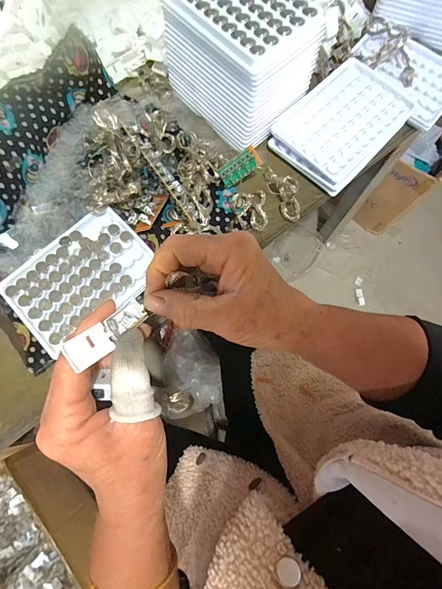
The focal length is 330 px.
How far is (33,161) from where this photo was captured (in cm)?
33.0

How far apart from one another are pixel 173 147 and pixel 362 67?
0.228 meters

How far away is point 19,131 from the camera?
1.041ft

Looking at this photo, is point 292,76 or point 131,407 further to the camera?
point 292,76

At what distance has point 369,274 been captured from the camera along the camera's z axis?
1.058m

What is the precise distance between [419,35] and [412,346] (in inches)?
15.35

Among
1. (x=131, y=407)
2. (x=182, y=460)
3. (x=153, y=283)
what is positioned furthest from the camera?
(x=182, y=460)

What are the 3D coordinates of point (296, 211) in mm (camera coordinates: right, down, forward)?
(80, -89, 347)

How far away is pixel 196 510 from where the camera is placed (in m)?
0.389

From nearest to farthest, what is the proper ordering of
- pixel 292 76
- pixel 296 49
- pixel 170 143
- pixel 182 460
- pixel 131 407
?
pixel 131 407 → pixel 296 49 → pixel 292 76 → pixel 170 143 → pixel 182 460

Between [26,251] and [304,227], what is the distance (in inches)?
36.36

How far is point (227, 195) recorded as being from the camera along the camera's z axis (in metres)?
0.350

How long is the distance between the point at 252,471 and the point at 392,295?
0.886 meters

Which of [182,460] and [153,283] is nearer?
[153,283]

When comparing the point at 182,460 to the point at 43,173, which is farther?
the point at 182,460

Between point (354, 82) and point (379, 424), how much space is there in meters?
0.380

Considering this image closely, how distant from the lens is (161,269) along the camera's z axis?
0.704 feet

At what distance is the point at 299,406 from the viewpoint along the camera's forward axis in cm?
40.6

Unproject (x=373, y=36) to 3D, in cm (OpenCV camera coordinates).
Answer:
(18.4, -31.2, 39.4)

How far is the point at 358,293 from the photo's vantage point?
104.6 centimetres

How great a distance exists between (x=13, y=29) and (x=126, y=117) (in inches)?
6.53

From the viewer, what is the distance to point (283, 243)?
1.083 metres

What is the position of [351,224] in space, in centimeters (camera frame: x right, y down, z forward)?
(43.5, -23.2, 108.6)
